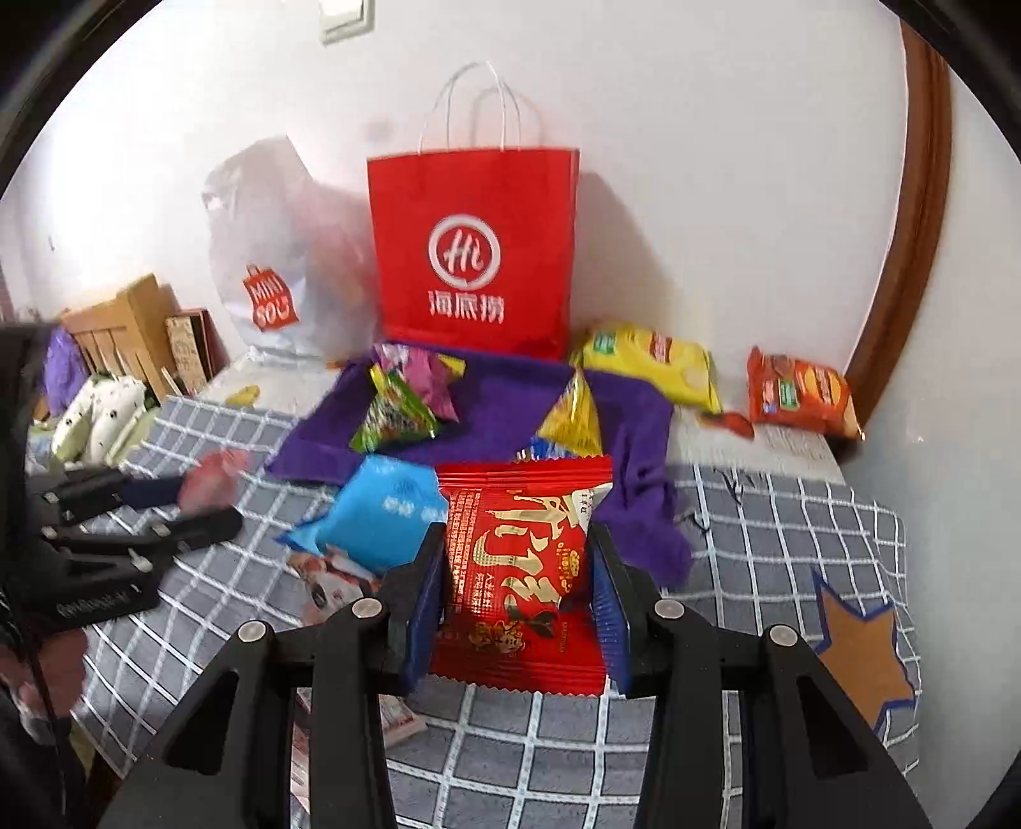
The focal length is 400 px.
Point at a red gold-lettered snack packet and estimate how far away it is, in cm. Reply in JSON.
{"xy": [519, 629], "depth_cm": 9.0}
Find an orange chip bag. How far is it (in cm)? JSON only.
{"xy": [789, 393], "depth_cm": 41.9}
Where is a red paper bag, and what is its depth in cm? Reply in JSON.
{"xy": [473, 231], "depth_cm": 37.2}
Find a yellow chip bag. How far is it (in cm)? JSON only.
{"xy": [678, 366], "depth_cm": 44.7}
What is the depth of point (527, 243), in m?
0.366
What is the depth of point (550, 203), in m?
0.330
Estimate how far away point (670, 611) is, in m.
0.073
